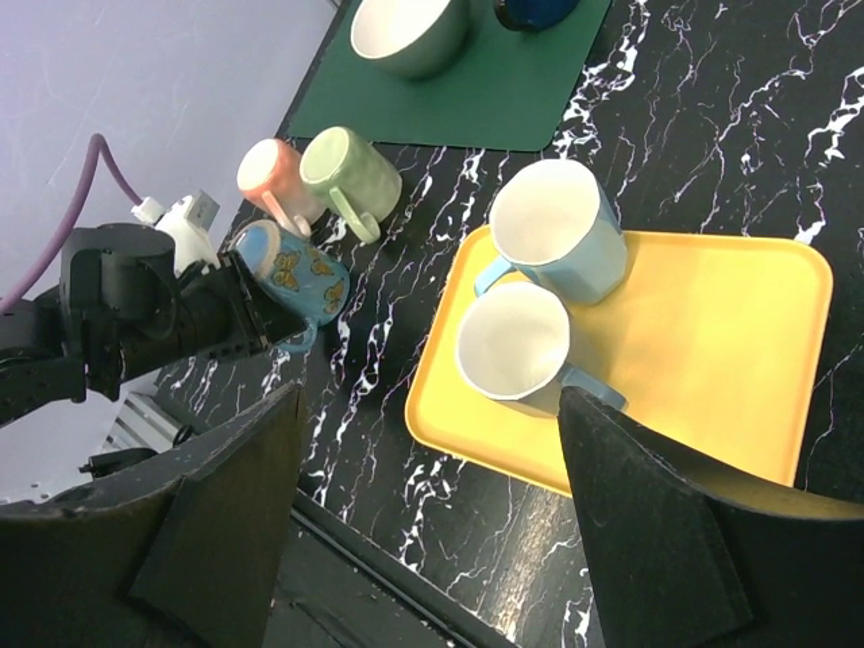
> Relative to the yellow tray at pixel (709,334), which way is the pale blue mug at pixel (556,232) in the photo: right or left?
left
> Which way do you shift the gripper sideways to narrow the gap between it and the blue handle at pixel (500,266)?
right
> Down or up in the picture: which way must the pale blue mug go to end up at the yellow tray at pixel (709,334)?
down
